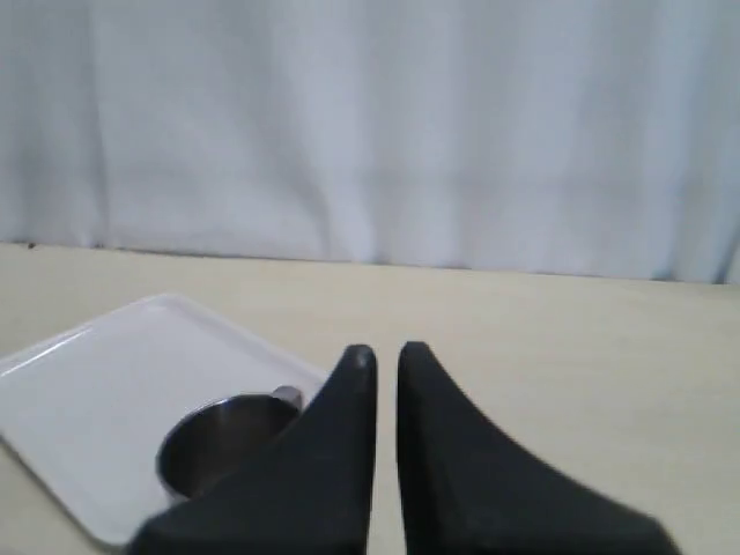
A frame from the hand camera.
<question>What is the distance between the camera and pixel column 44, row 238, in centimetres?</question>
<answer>75.7 centimetres</answer>
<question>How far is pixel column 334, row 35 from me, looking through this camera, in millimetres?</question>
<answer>596 millimetres</answer>
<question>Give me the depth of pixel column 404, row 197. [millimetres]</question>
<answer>670 millimetres</answer>
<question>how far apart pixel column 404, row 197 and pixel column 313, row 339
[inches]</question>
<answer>8.2 inches</answer>
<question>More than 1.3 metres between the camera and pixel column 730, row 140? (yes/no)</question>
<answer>No</answer>
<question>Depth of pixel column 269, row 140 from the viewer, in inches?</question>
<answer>25.9 inches</answer>
